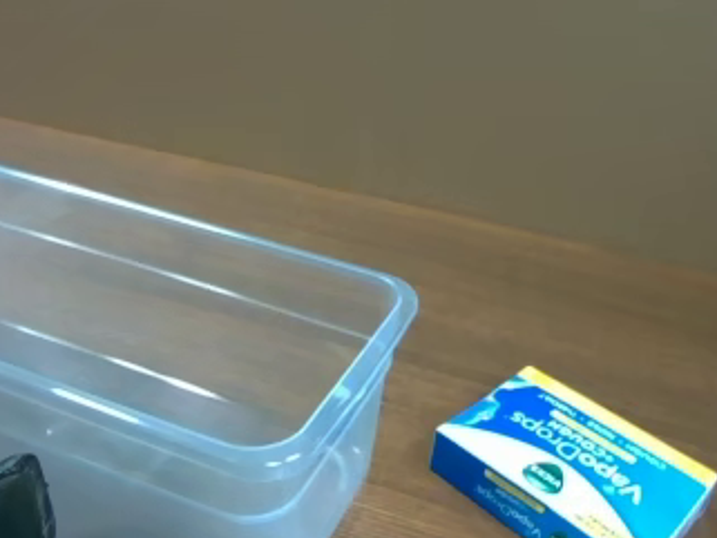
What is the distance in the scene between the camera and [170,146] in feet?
2.32

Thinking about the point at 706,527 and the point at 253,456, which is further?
the point at 706,527

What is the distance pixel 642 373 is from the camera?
0.45 metres

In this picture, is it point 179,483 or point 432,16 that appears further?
point 432,16

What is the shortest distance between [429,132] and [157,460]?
1.401ft

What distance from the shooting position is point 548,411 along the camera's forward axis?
369 mm

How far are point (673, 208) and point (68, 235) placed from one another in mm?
449

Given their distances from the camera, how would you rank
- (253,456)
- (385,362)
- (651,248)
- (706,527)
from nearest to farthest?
1. (253,456)
2. (385,362)
3. (706,527)
4. (651,248)

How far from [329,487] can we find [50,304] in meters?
0.22

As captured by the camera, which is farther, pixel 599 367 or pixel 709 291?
pixel 709 291

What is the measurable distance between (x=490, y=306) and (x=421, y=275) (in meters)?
0.06

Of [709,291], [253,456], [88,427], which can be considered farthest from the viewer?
[709,291]

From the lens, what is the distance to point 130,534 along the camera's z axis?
27.9 cm

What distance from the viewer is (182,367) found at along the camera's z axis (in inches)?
16.02

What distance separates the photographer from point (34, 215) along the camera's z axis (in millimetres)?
395

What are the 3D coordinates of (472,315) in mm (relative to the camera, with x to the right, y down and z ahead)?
(79, 32, 495)

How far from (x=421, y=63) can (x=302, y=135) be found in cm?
13.1

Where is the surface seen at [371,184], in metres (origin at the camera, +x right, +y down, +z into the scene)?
(0.014, -0.077, 0.655)

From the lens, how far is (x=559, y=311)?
50.9 cm

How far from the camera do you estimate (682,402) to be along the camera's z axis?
428 mm

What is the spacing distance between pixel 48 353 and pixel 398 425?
0.20m

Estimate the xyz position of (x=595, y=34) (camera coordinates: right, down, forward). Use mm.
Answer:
(181, -178, 529)

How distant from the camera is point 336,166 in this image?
658mm
